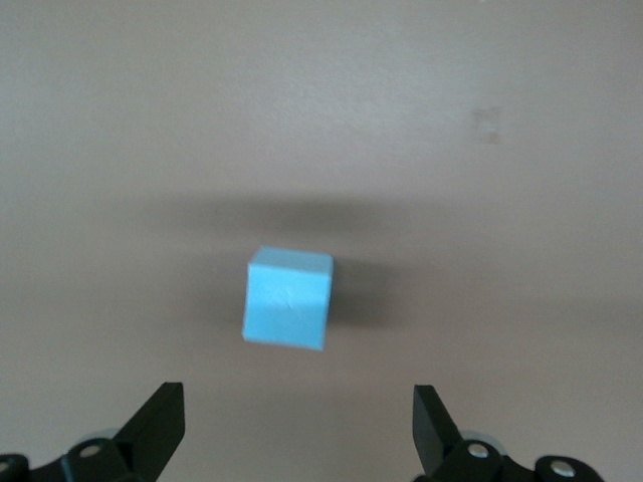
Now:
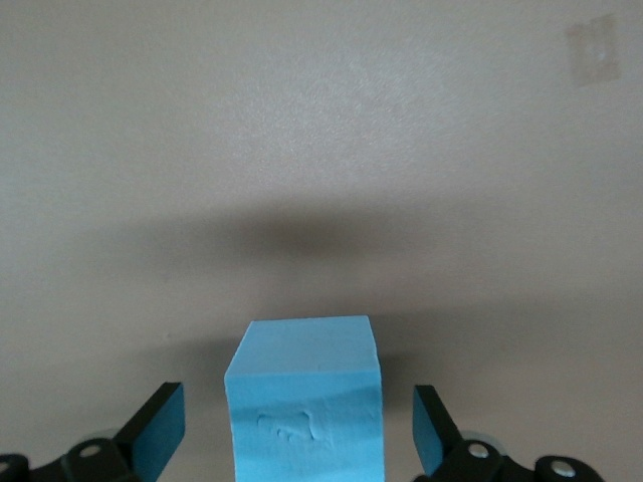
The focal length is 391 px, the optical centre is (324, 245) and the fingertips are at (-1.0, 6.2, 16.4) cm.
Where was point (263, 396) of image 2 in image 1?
[270, 276]
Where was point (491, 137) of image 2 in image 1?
[424, 164]
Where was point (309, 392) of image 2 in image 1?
[291, 281]
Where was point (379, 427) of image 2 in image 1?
[324, 307]
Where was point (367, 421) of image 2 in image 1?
[318, 303]
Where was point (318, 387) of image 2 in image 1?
[296, 279]
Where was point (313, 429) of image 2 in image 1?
[290, 302]
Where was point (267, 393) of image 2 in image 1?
[272, 275]
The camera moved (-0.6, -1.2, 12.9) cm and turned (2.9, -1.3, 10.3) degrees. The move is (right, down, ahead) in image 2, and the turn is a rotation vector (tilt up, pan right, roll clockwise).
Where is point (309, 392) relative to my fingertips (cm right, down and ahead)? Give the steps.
Same point in image 1: (291, 281)
Lens distortion: small
Corrected for the turn = (291, 281) rotated by (-2.9, 1.3, -10.3) degrees = (308, 305)
Shift in y = 305 − 392 = -87 px
Pixels from centre = 305 − 245 = 60 px
Depth = (focal length × move down − pixels from centre × move ahead) / shift = (391 × (-1.2) − 60 × 12.9) / (-87) = (-469.2 − 774) / (-87) = -1243.2 / (-87) = 14.3 cm
Right of the camera = (x − centre x) × depth / focal length = (309 − 324) × 14.3 / 391 = -0.5 cm
Down from the camera = (y − centre y) × depth / focal length = (392 − 245) × 14.3 / 391 = 5.4 cm
From the fingertips = (right, down, depth) − fingertips = (-0.5, 5.4, 14.3) − (-1.0, 6.2, 16.4) = (0.5, -0.8, -2.1) cm
Between the fingers? yes
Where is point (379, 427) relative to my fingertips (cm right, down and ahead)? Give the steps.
Same point in image 1: (324, 307)
Lens distortion: small
Corrected for the turn = (324, 307) rotated by (-2.9, 1.3, -10.3) degrees = (346, 326)
Shift in y = 326 − 427 = -101 px
Pixels from centre = 326 − 245 = 81 px
Depth = (focal length × move down − pixels from centre × move ahead) / shift = (391 × (-1.2) − 81 × 12.9) / (-101) = (-469.2 − 1044.9) / (-101) = -1514.1 / (-101) = 15.0 cm
Right of the camera = (x − centre x) × depth / focal length = (379 − 324) × 15.0 / 391 = 2.1 cm
Down from the camera = (y − centre y) × depth / focal length = (427 − 245) × 15.0 / 391 = 7.0 cm
From the fingertips = (right, down, depth) − fingertips = (2.1, 7.0, 15.0) − (-1.0, 6.2, 16.4) = (3.1, 0.8, -1.4) cm
Between the fingers? maybe
